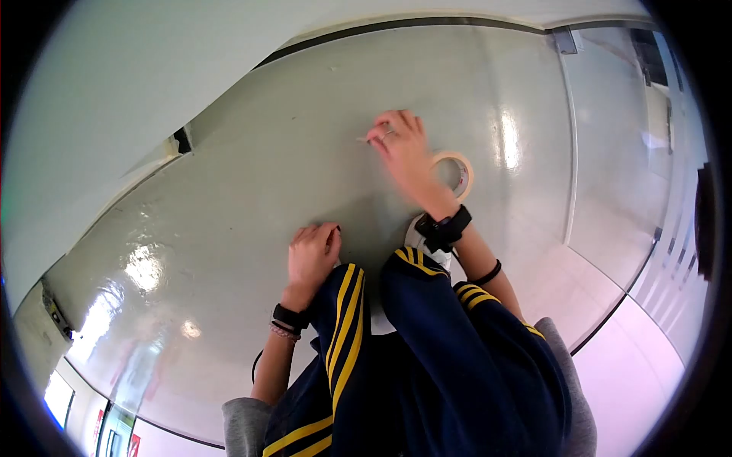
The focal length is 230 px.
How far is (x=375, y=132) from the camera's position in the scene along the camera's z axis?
1.065 ft

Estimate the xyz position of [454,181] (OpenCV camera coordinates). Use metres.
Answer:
(0.183, -0.076, 0.407)

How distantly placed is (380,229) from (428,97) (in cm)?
25.4

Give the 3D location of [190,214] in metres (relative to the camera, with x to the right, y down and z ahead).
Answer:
(-0.327, -0.013, 0.373)

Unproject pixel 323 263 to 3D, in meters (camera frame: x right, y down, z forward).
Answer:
(-0.052, 0.065, 0.357)

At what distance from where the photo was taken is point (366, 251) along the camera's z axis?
1.442ft

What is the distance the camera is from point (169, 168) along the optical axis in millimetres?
320

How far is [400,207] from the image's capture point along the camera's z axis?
41.2cm

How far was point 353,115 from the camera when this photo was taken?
1.121 ft

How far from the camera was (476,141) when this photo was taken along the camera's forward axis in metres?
0.391

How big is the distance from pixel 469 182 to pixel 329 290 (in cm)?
30.6

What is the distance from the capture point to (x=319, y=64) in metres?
0.302

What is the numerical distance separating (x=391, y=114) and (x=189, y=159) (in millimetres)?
347

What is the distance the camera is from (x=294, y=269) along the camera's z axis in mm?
356

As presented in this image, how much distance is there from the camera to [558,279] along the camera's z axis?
56.5 cm

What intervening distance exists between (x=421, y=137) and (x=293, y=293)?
0.975 feet
